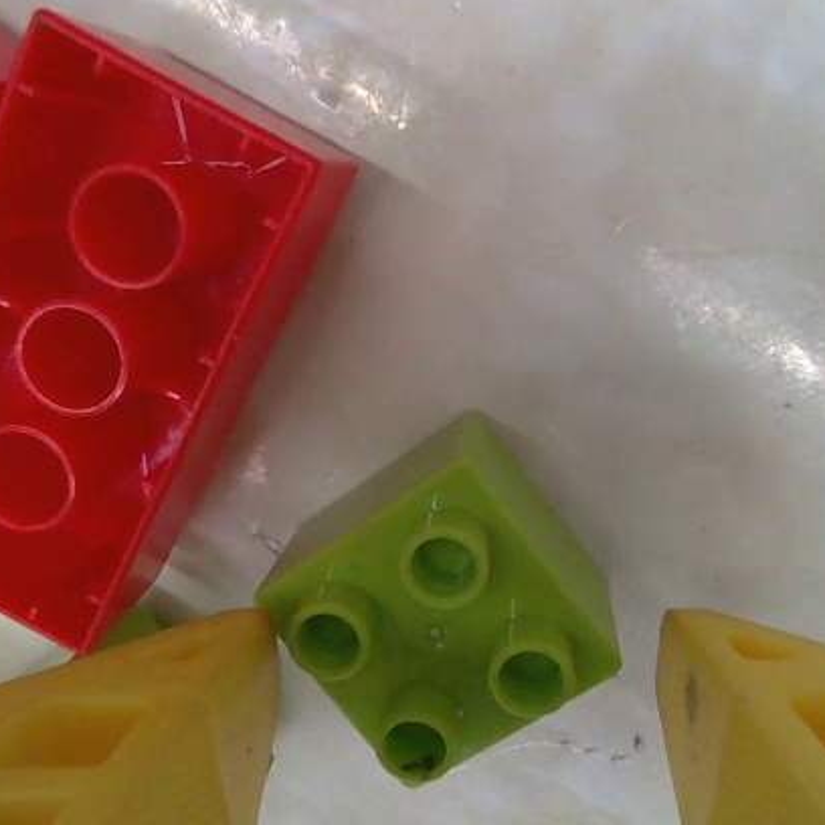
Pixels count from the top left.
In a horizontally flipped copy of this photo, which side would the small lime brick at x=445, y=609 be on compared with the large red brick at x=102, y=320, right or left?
left
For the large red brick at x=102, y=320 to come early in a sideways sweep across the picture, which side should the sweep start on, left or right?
left
